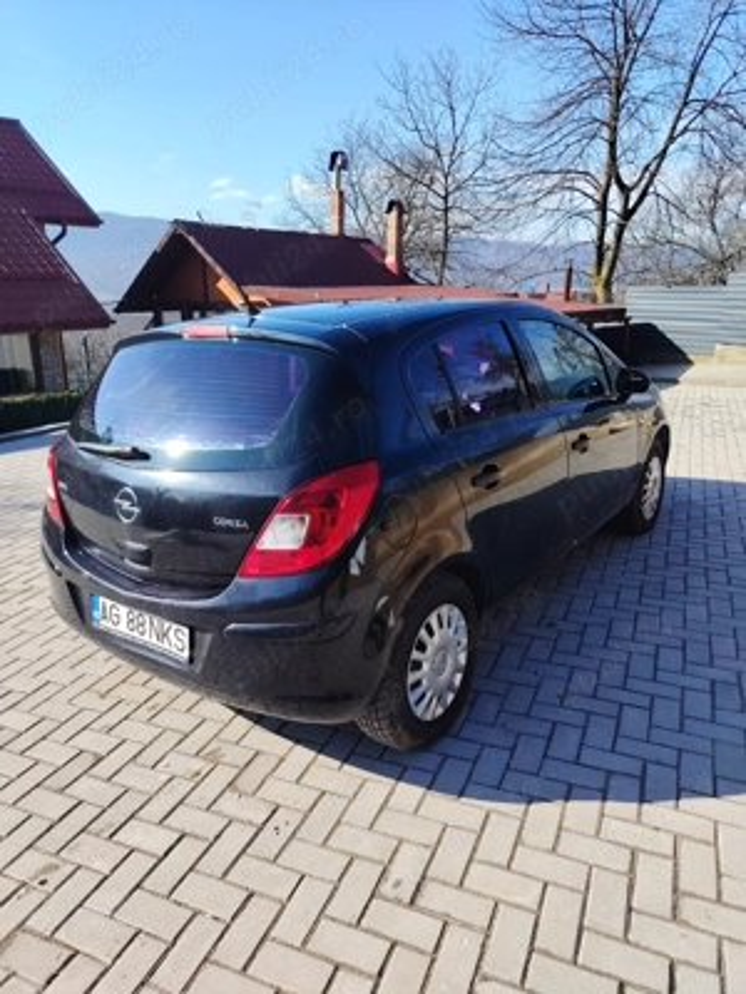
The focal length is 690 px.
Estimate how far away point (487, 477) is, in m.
2.291
